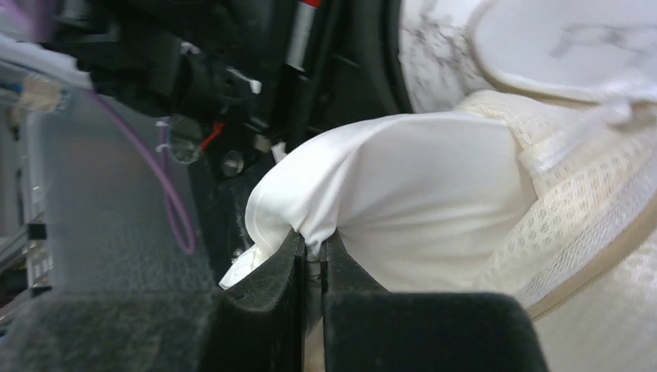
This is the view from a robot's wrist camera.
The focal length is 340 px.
How far away does the point at (x=562, y=284) sit from the point where this was shot in cm? Round it. -> 18
How far away does the point at (x=513, y=113) sit from the point where this was shot in cm? Round it. -> 19
How far away does the bra @ (x=403, y=194) sit from the point where this was shot in cm? Round it. -> 15
How far away does the point at (x=32, y=254) sit from the point where this was shot in cm? Round it. -> 62
